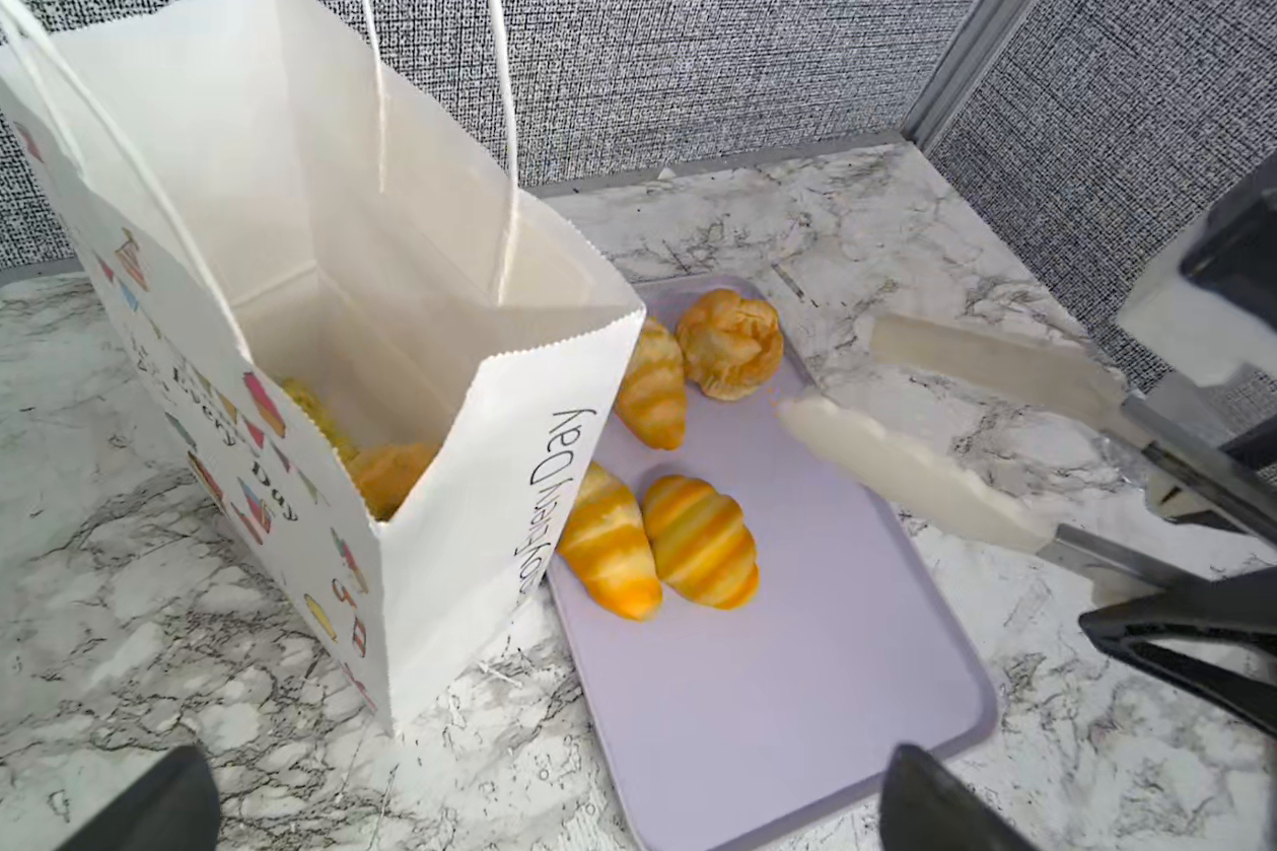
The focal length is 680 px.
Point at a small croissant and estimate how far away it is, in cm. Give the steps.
Pixel: (650, 403)
Endpoints: (650, 317), (650, 446)
Size in pixels = 446 - 317 = 129 px
Physical size ≈ 9.1 cm
Depth = focal length * physical size / size in pixels = 680 * 9.1 / 129 = 48.0 cm
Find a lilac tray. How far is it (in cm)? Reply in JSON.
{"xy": [759, 707], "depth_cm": 42.4}
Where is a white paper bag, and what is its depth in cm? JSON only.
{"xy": [292, 234], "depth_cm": 37.1}
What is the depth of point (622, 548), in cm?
43.0
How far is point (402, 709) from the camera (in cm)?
33.1
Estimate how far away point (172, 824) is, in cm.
8.4
